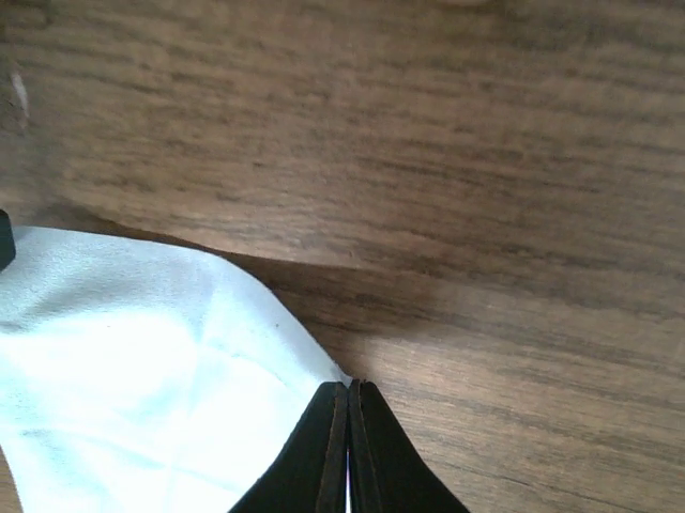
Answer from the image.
- how far away is the spot at (200, 483) from the camera in this shot
(in cm)
- The depth is 12.5 cm.
- Camera-to-spot at (233, 219) range in cm?
- I'd estimate 10.9 cm.
- distance from the spot at (200, 483) to the spot at (233, 219) in cm?
- Somewhere around 8.1 cm.
- depth of the spot at (50, 274)
(in cm)
- Roughly 11.0 cm.
- The spot at (150, 28) is how far from the camera in cm?
- Its depth is about 9.7 cm.
- More than 16 cm between the camera and the spot at (243, 343)? Yes or no?
- no
- Depth to the spot at (60, 144), please. (in cm)
- The camera is 11.0 cm from the spot at (60, 144).
- I want to know how far the spot at (150, 28) is from the spot at (50, 274). (in cm)
- Just about 6.8 cm.
